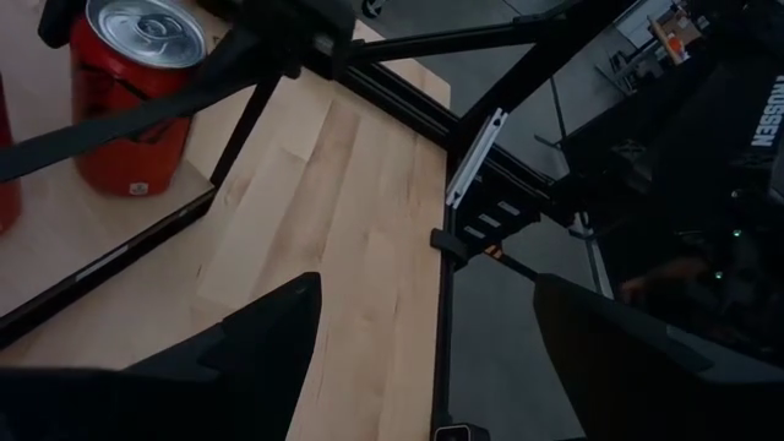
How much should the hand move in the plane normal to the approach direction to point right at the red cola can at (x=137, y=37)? 14.0 cm left, then 7.7 cm up
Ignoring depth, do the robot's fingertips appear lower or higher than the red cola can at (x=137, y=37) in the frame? Lower
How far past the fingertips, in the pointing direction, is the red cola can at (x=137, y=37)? 12.1 cm
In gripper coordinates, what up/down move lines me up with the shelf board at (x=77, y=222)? 3.0 cm down
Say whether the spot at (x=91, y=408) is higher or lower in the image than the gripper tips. Lower
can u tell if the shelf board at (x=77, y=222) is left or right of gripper Left
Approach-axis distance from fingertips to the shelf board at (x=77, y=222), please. 14.2 cm
